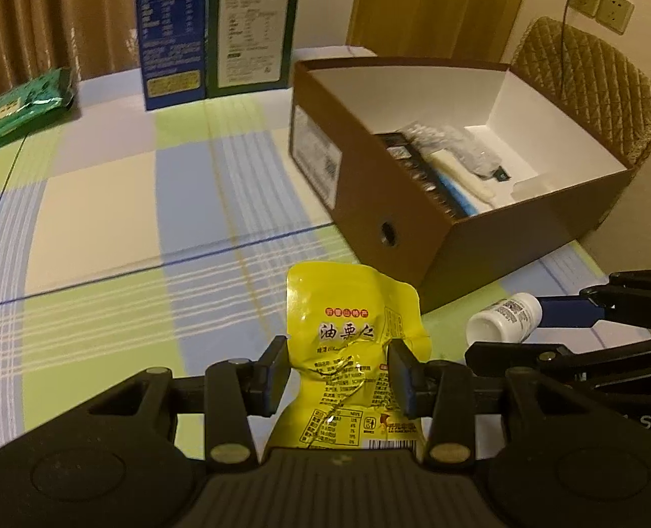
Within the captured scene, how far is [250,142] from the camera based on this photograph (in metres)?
0.430

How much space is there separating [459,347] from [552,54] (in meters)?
0.799

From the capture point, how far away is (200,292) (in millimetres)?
297

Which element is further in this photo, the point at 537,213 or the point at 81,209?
the point at 81,209

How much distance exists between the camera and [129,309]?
277 mm

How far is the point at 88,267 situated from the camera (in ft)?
0.961

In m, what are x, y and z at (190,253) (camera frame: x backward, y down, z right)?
(-0.320, -0.009, -0.121)

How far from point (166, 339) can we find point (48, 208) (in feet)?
0.733

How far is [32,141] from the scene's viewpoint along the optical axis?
39.0 cm

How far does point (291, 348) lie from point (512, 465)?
10.6cm

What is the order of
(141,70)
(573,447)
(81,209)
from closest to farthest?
(573,447) < (81,209) < (141,70)

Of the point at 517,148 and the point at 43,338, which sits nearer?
the point at 43,338

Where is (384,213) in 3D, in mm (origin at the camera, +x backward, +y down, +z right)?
(-272, -37, 43)

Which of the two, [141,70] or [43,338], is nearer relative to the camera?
[43,338]

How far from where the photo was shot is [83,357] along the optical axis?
0.242m

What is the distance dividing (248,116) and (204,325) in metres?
0.305

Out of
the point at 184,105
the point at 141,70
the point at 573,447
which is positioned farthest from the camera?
the point at 184,105

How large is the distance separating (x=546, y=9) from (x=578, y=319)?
3.058 ft

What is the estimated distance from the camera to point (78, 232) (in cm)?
31.4

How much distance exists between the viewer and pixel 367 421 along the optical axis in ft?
0.460

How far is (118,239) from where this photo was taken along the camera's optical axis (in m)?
0.317

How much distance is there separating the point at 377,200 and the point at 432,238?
63 mm

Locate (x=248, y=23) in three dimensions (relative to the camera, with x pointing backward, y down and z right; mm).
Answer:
(-417, -316, -105)
